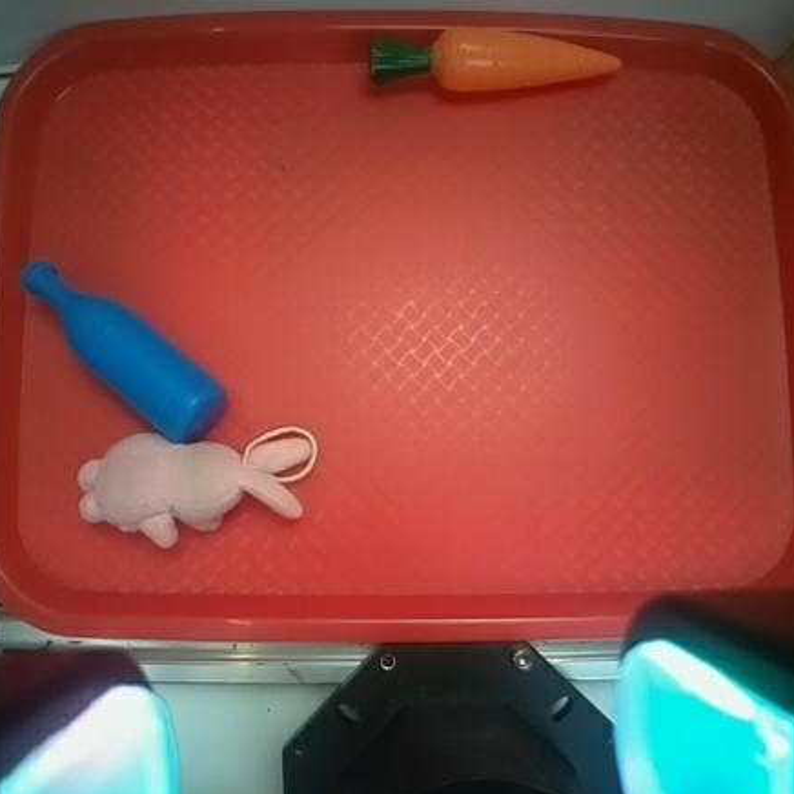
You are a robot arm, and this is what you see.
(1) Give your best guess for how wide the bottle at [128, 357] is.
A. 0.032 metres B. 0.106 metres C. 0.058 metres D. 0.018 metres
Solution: A
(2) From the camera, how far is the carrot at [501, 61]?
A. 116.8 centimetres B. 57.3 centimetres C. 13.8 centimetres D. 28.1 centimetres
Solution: D
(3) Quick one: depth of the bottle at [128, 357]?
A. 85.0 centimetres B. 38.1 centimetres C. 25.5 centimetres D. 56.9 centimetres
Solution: C
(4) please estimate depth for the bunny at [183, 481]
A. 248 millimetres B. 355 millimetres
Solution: A
